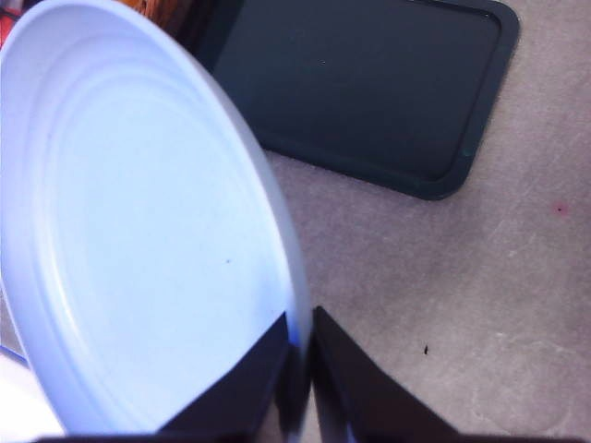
The distance between the lens and the spot at (534, 401) is 0.267 meters.
Of the plate @ (138, 241) and the tray @ (369, 83), the more remote from the camera is the tray.
By my estimate, the spot at (153, 34) is 0.097 meters from the camera.
In the comparison between the spot at (427, 47) and the spot at (396, 428), the closer to the camera is the spot at (396, 428).
The spot at (398, 295) lies at roughly 0.295 meters from the camera.
The estimated depth of the spot at (230, 229) from the camera is 0.121 meters.
